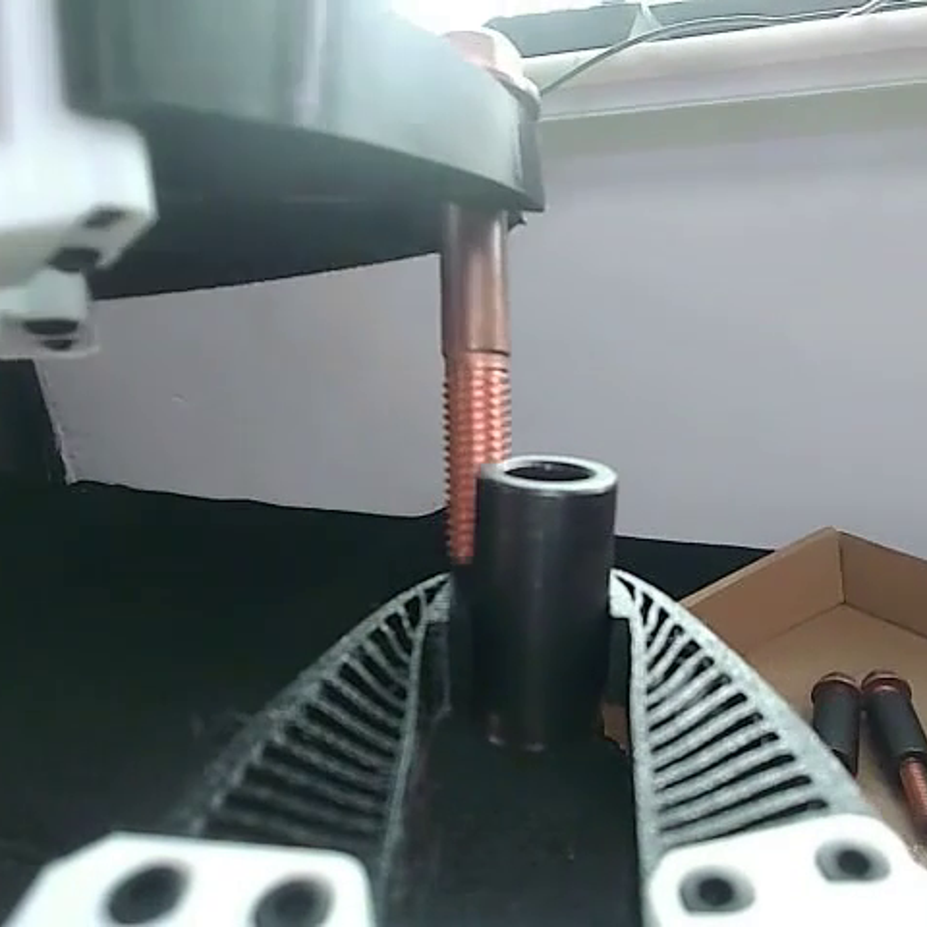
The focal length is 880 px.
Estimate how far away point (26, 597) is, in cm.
57.8
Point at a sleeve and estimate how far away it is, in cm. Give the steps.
Location: (543, 578)
Edge pixels: (524, 750), (538, 456)
Span in pixels = √((538 − 524)² + (750 − 456)²) = 294 px
Physical span ≈ 4.4 cm
Depth = focal length × physical span ÷ span in pixels = 880 × 4.4 ÷ 294 = 13.2 cm
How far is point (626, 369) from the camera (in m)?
0.512
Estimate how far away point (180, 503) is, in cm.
71.4
